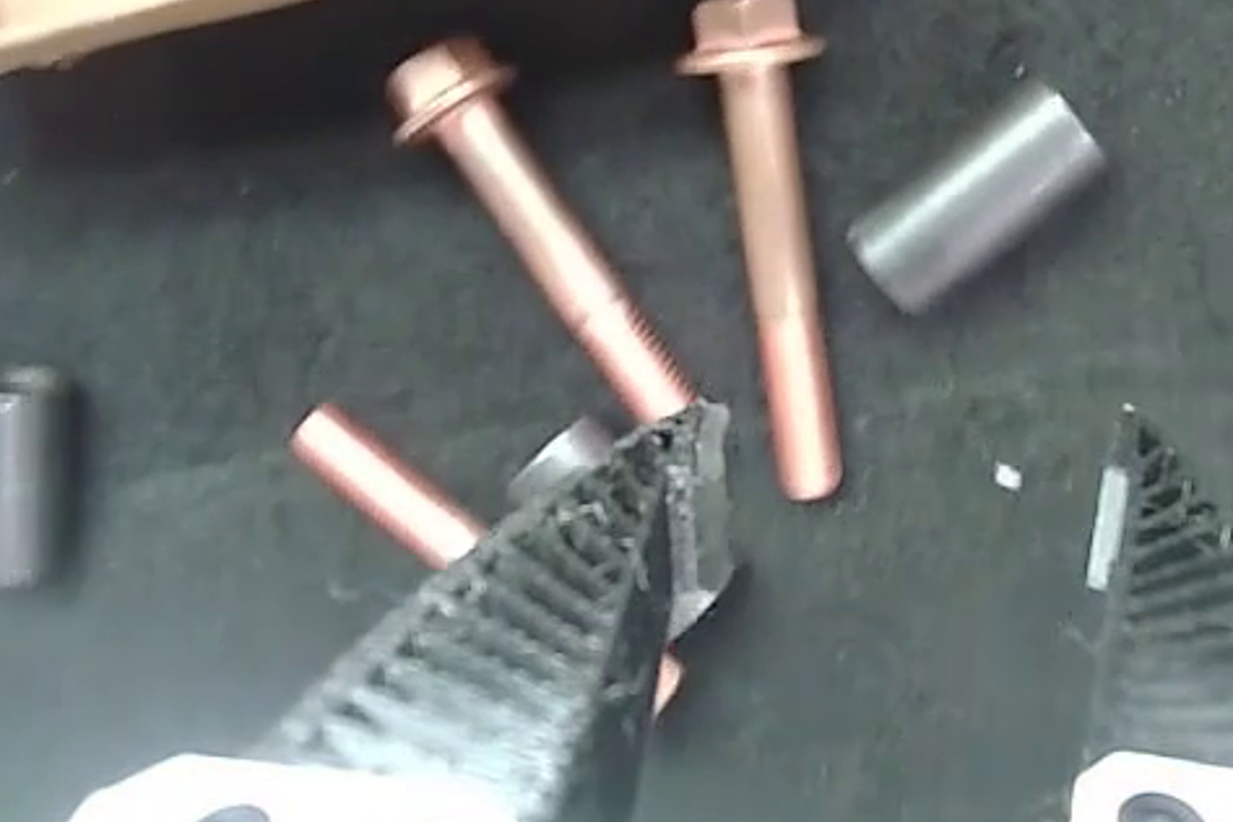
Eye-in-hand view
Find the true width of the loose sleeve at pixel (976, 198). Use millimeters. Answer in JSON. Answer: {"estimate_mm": 16}
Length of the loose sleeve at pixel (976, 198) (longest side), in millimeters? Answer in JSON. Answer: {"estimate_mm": 36}
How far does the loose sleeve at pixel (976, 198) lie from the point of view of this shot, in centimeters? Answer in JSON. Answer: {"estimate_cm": 16.3}
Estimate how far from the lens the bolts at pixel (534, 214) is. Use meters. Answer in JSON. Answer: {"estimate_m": 0.174}
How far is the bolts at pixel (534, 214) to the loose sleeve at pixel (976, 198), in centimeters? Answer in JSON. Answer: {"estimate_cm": 6.4}
